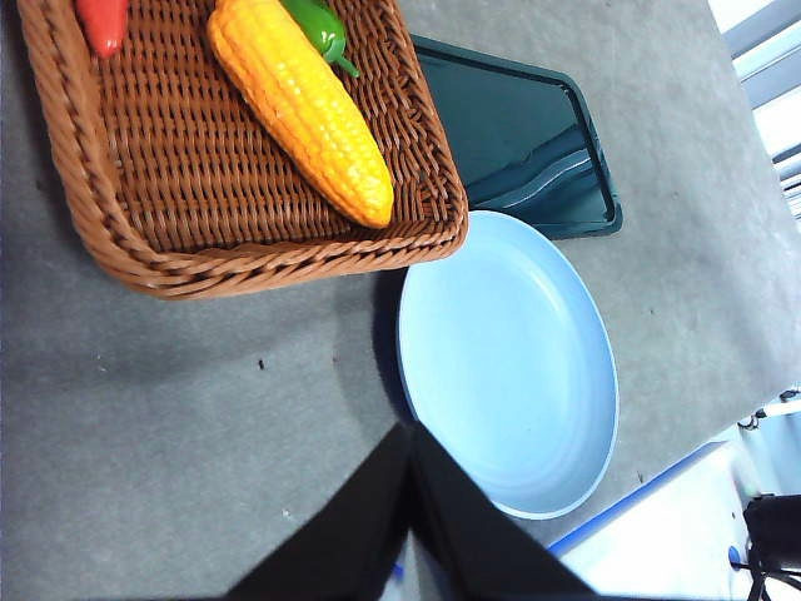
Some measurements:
To hold on to the carrot with a single half-width crop, which side should I cut away, right or left? right
The carrot would end up on which side, right or left, if the picture were turned through 360°? left
Relative to the gripper, which way, right or left in the camera view, is the corn's sideways misalignment? left
